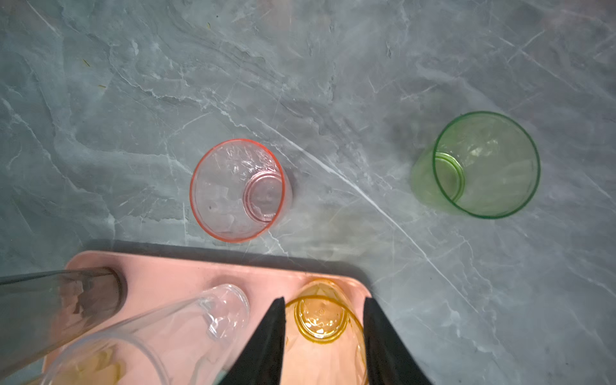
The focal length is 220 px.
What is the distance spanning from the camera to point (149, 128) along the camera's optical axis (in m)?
0.296

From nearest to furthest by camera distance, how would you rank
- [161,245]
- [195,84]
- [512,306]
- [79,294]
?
[79,294] → [512,306] → [161,245] → [195,84]

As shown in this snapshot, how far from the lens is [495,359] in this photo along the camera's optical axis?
23.6 centimetres

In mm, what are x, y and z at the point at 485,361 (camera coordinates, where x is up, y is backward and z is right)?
(-181, -236, 179)

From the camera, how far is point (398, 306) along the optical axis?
0.815 feet

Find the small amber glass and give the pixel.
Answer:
(320,317)

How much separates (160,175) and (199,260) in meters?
0.119

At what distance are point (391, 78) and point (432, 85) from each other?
5.3cm

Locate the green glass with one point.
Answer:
(480, 167)

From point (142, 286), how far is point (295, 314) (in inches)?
7.61

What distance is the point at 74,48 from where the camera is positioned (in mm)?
319

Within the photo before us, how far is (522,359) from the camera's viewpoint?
23.4cm

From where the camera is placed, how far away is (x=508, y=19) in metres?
0.285

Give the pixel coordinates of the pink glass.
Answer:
[238, 190]

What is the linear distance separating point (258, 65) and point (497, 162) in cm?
30.2

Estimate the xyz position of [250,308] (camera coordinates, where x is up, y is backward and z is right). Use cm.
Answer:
(-13.7, -25.5, -8.4)

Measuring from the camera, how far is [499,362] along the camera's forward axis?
23.5cm

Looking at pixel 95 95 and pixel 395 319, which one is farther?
pixel 95 95

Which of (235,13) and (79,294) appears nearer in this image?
(79,294)

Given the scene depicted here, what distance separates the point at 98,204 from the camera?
11.28 inches
